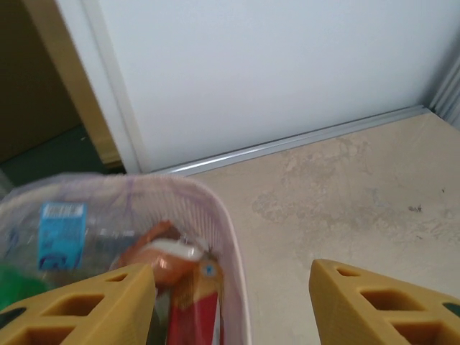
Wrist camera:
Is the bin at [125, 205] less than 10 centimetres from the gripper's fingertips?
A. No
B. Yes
A.

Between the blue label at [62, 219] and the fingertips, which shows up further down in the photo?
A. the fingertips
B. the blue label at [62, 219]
A.

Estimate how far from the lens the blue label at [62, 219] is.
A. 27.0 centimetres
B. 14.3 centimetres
A.

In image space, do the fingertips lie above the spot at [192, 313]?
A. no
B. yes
B.

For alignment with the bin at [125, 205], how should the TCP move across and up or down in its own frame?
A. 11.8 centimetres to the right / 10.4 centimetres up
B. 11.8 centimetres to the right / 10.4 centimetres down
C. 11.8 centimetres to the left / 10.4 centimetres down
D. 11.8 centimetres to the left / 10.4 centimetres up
C.

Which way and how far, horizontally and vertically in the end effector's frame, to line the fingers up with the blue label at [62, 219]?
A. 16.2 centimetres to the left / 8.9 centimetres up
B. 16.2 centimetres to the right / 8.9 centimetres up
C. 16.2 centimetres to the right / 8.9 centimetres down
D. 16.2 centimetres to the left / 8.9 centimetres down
D.

